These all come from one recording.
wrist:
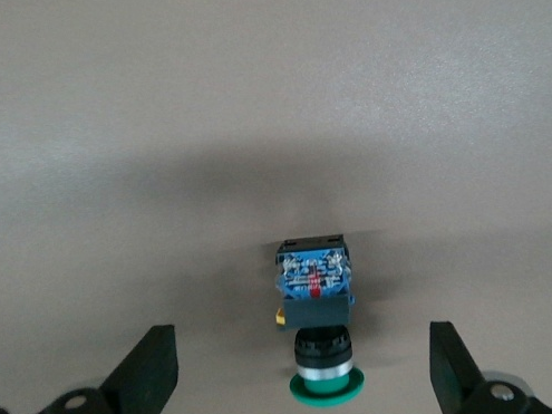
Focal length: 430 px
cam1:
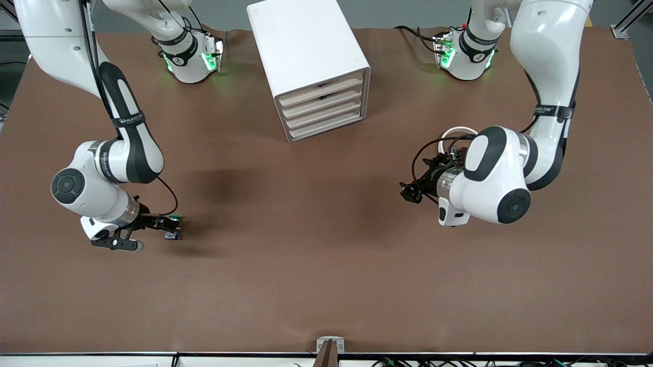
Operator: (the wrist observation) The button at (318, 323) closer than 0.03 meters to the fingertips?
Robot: No
